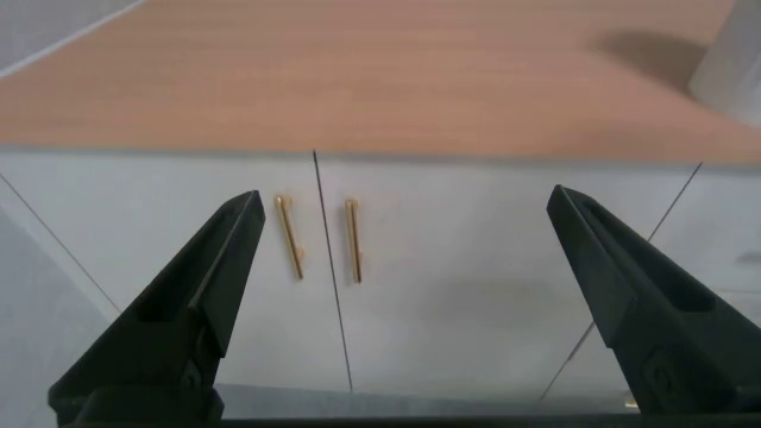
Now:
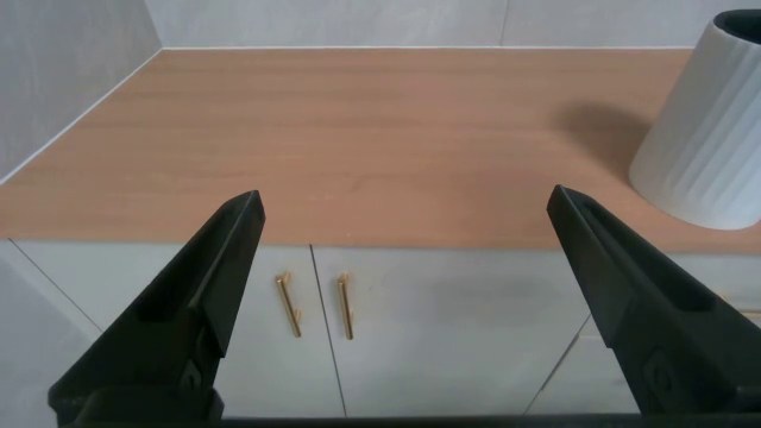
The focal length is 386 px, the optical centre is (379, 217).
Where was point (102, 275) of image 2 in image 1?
[83, 196]
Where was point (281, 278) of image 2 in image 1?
[281, 198]
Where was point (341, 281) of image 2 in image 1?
[350, 206]
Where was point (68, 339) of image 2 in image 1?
[51, 278]
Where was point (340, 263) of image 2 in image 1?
[349, 184]
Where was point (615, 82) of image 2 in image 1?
[663, 13]
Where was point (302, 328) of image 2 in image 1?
[304, 270]
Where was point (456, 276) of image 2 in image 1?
[483, 200]
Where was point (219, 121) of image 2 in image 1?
[219, 42]
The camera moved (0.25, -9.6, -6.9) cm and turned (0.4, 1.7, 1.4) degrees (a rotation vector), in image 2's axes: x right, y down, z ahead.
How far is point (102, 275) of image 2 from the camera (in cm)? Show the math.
Same point in image 1: (83, 196)
Lens distortion: small
With the camera's turn undone = (83, 196) rotated by (-0.4, -1.7, -1.4) degrees = (64, 206)
Disparity in y = 206 - 275 = -69 px
Pixels from centre = 206 - 217 = -11 px
Depth = (focal length * move down - pixels from centre * move ahead) / disparity = (386 * (-9.6) - (-11) * (-6.9)) / (-69) = (-3705.6 - 75.9) / (-69) = -3781.5 / (-69) = 54.8 cm
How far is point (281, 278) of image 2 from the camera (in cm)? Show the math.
Same point in image 1: (281, 198)
Lens distortion: small
With the camera's turn undone = (281, 198) rotated by (-0.4, -1.7, -1.4) degrees = (268, 203)
Disparity in y = 203 - 278 = -75 px
Pixels from centre = 203 - 217 = -14 px
Depth = (focal length * move down - pixels from centre * move ahead) / disparity = (386 * (-9.6) - (-14) * (-6.9)) / (-75) = (-3705.6 - 96.6) / (-75) = -3802.2 / (-75) = 50.7 cm
